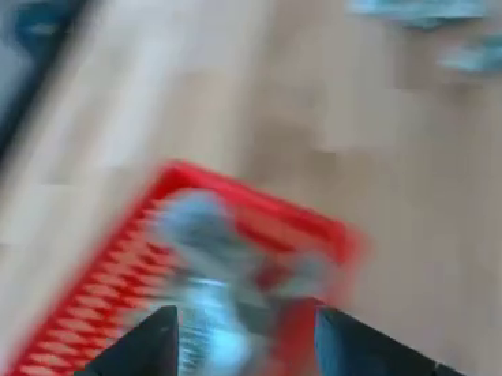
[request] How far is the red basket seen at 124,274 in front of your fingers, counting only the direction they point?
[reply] 0.113 m.
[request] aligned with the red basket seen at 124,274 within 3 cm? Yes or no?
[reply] No.
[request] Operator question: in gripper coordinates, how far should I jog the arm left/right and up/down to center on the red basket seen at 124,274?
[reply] Left 0.054 m / down 0.035 m.
